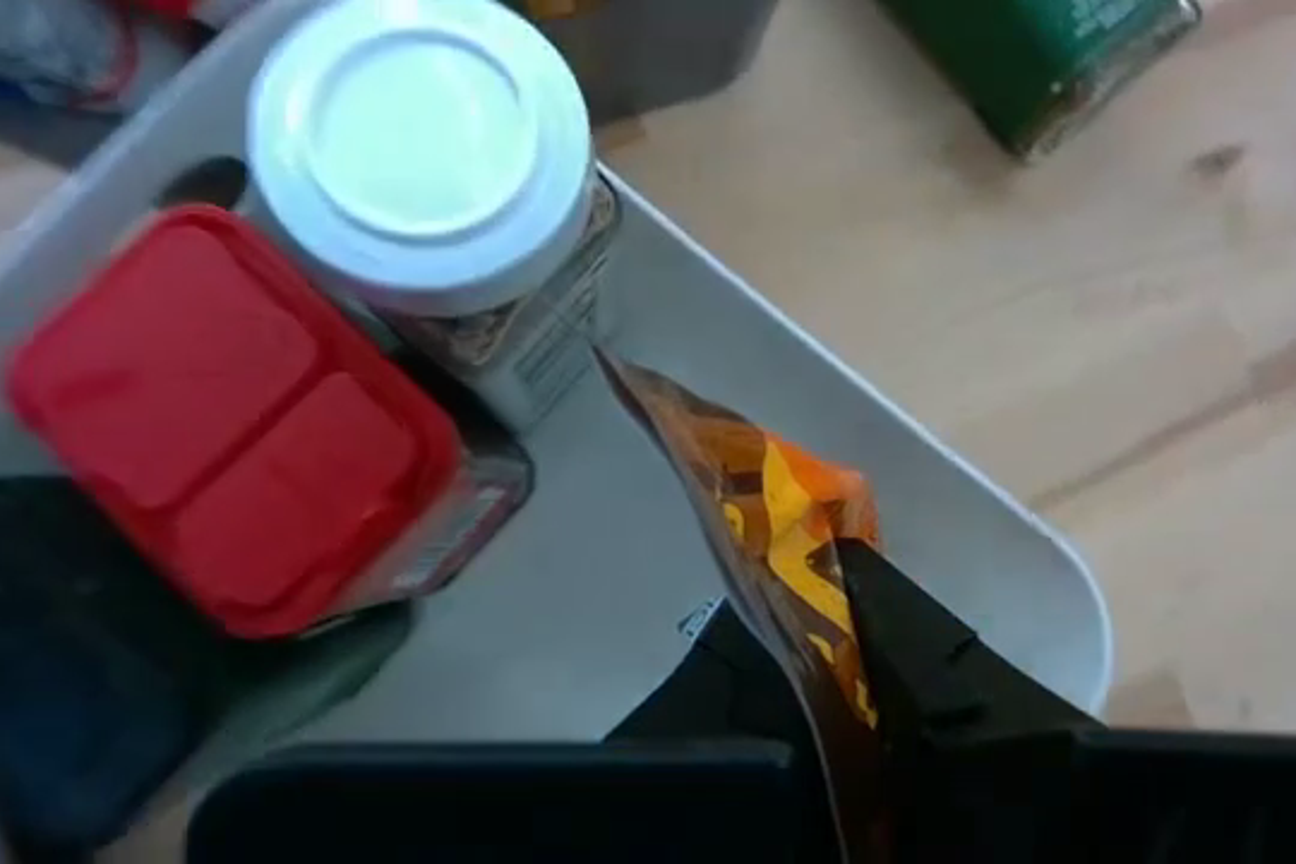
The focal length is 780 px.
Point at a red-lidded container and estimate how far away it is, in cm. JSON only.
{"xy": [231, 421], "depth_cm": 12.1}
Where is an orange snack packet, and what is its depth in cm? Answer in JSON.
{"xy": [783, 541], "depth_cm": 8.6}
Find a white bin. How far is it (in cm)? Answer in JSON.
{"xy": [1011, 565], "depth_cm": 14.9}
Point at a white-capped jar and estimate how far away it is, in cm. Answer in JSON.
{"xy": [426, 145], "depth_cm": 10.3}
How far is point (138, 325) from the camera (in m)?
0.122
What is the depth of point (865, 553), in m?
0.101
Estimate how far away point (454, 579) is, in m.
0.200
